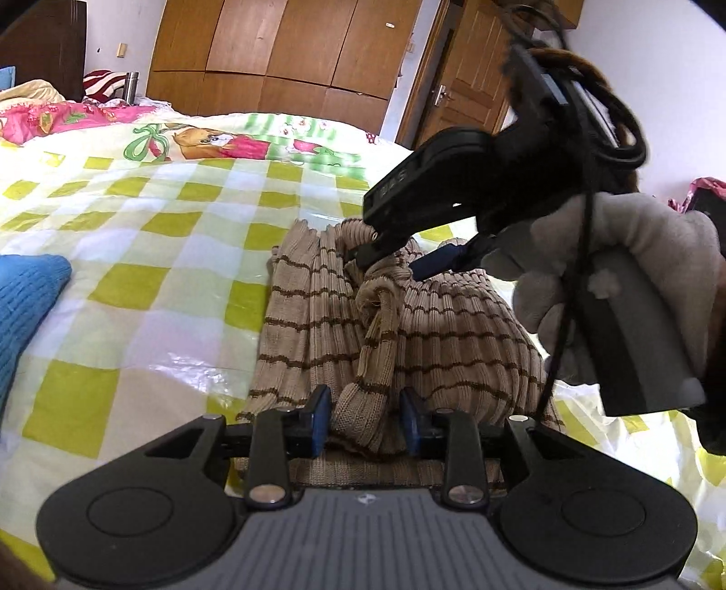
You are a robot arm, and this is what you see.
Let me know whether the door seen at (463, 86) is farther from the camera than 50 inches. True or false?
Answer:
True
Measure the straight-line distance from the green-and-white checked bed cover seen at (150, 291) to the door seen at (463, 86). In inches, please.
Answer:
112.7
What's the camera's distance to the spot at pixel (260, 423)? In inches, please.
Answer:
3.5
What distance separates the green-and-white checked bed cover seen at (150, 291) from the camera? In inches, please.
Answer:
8.3
